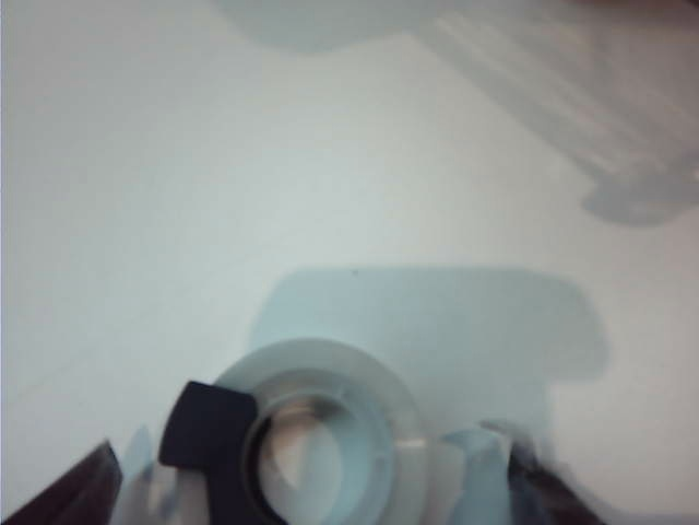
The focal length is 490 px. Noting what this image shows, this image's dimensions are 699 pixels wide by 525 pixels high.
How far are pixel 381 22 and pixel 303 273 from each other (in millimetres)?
92

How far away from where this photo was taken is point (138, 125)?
15.1 centimetres

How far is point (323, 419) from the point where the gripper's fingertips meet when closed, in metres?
0.018

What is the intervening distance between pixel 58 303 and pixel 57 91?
73 millimetres

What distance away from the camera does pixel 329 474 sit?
0.357 ft

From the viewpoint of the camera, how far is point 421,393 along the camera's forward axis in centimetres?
11.5

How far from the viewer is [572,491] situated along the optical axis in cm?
10.6

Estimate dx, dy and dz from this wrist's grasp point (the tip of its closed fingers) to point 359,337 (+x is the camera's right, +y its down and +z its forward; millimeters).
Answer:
(10, -20, 26)

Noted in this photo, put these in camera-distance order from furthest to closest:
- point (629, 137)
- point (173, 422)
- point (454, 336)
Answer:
point (629, 137)
point (454, 336)
point (173, 422)

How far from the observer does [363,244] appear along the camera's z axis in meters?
0.131

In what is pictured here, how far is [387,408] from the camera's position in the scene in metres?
0.113

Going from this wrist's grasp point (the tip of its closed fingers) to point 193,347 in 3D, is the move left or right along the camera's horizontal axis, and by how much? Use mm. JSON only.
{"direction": "left", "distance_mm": 31}

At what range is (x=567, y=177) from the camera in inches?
5.39

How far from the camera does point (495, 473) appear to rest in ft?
0.354

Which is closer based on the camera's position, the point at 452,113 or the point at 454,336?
the point at 454,336

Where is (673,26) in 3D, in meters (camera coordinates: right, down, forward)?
(0.100, -0.075, 0.158)

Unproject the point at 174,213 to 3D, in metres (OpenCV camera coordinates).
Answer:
(-0.051, -0.014, 0.138)

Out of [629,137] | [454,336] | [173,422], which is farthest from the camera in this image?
[629,137]

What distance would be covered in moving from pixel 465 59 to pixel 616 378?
0.102m

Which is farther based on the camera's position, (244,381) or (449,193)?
(449,193)

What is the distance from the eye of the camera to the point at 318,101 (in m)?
0.152

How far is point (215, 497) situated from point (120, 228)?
79mm

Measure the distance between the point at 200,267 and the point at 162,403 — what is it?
0.114ft

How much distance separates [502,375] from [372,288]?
3.7 cm

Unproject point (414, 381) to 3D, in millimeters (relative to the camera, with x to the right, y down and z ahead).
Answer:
(13, 28, 116)

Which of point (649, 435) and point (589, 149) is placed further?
point (589, 149)
